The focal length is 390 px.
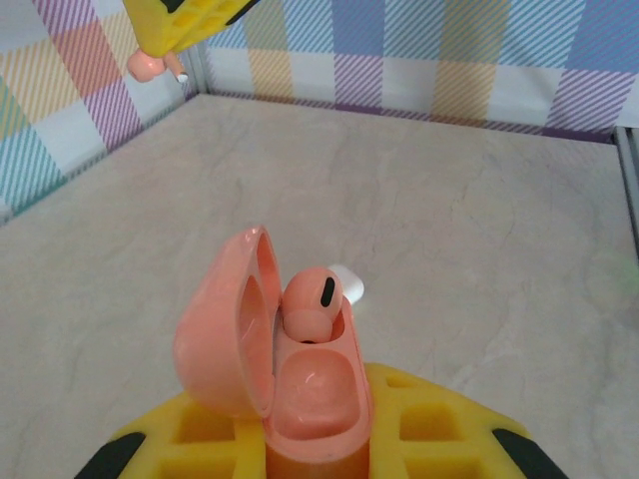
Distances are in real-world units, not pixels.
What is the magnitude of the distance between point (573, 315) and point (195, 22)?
362 mm

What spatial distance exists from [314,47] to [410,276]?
48.5 centimetres

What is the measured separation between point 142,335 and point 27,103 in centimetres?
39.8

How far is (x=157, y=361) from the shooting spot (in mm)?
335

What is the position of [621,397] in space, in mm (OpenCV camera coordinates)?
(225, 115, 283)

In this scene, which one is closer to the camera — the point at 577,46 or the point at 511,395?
the point at 511,395

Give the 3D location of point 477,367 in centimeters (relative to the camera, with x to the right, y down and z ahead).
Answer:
(13.0, 10.1, 30.9)

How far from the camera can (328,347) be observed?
0.08m

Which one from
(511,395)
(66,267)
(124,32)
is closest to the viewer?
(511,395)

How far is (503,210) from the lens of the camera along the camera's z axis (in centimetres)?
44.8

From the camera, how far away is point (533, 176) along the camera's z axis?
491mm

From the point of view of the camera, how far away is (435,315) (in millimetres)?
348

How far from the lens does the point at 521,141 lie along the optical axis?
55.5 centimetres

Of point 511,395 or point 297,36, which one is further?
point 297,36

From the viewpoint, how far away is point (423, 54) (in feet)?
2.01

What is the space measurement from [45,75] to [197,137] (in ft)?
0.71

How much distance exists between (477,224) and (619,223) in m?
0.15

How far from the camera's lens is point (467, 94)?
24.52 inches

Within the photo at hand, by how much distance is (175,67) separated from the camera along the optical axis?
186mm

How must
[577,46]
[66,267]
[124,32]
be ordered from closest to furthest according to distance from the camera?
[66,267]
[577,46]
[124,32]

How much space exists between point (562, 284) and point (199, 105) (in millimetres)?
658

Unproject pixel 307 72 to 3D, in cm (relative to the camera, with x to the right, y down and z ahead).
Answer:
(-1.2, -30.8, 71.4)

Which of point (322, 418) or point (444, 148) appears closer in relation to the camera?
point (322, 418)
